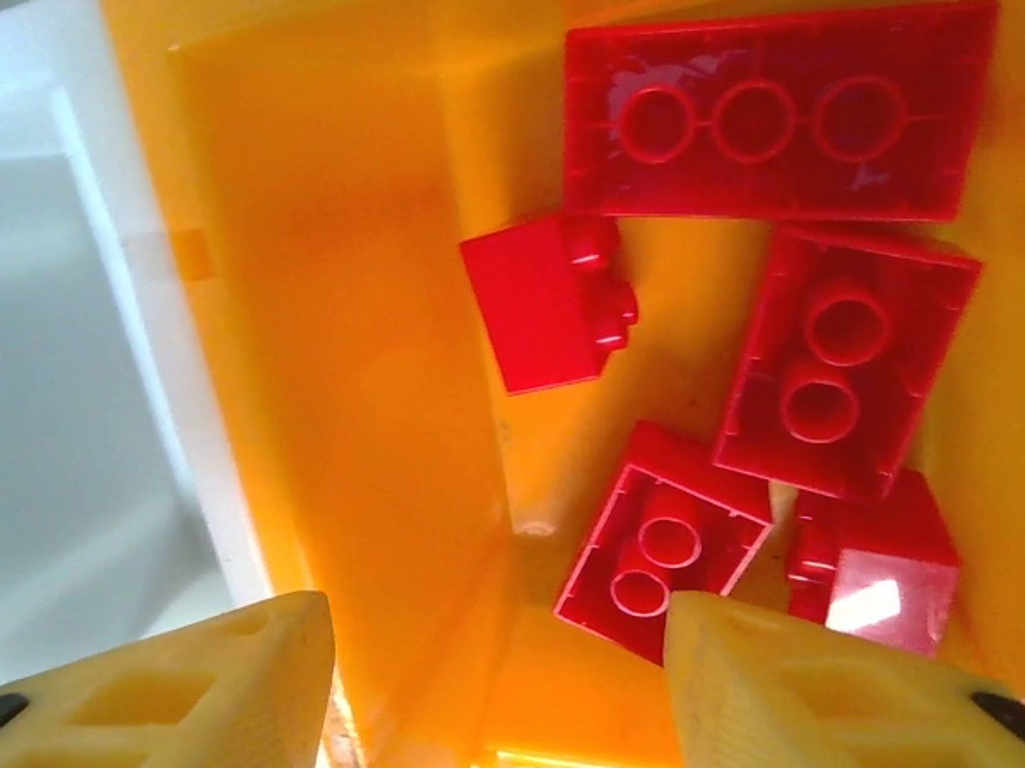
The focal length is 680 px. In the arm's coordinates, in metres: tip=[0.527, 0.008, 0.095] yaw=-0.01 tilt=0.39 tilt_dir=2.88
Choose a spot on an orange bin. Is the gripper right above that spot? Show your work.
Orange bin: at (343, 295)
Spot straight below the gripper: (612, 423)
Gap right in the image ≈ -0.036 m
Gap up in the image ≈ 0.039 m
Image right, in the arm's axes = (cos(yaw), sin(yaw)) = (cos(-0.01), sin(-0.01)) = (1.000, -0.010)
Image up, in the arm's axes = (-sin(yaw), cos(yaw)) = (0.010, 1.000)
Move = gap right × image right + gap up × image up = -0.036 × (1.000, -0.010) + 0.039 × (0.010, 1.000) = (-0.036, 0.039) m
Target = tip + move = (0.527, 0.008) + (-0.036, 0.039) = (0.491, 0.047) m
Length of the move = √((-0.036)² + 0.039²) = 0.053 m
Lined up (within 0.02 m)? 0.053 ≥ 0.02, so no
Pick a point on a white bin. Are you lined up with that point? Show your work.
White bin: at (50, 382)
Spot straight below the gripper: (612, 423)
Gap right in the image ≈ -0.150 m
Gap up in the image ≈ -0.001 m
Image right, in the arm's axes = (cos(yaw), sin(yaw)) = (cos(-0.01), sin(-0.01)) = (1.000, -0.010)
Image up, in the arm's axes = (-sin(yaw), cos(yaw)) = (0.010, 1.000)
Move = gap right × image right + gap up × image up = -0.150 × (1.000, -0.010) + (-0.001) × (0.010, 1.000) = (-0.150, 0.001) m
Target = tip + move = (0.527, 0.008) + (-0.150, 0.001) = (0.377, 0.009) m
Length of the move = √((-0.150)² + 0.001²) = 0.150 m
Lined up (within 0.02 m)? 0.150 ≥ 0.02, so no
